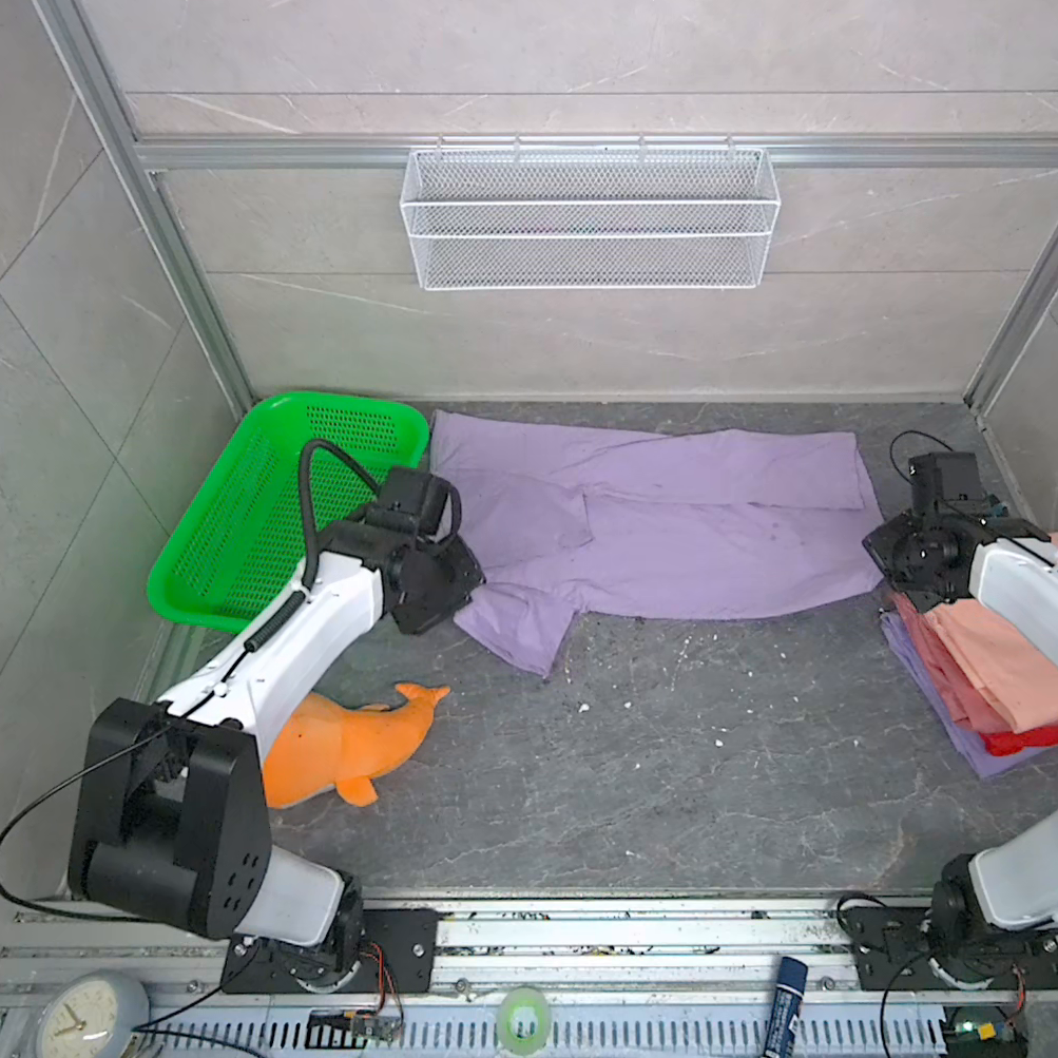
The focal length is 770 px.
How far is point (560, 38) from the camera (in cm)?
84.3
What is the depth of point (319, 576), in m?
0.580
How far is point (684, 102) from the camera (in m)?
0.900
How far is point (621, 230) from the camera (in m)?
0.899
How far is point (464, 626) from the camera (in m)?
0.899
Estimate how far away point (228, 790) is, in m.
0.420
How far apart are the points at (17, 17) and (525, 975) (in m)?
1.081
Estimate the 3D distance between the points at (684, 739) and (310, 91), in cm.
86.5
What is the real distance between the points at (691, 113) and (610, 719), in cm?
72.2
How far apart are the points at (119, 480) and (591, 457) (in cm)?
61.8
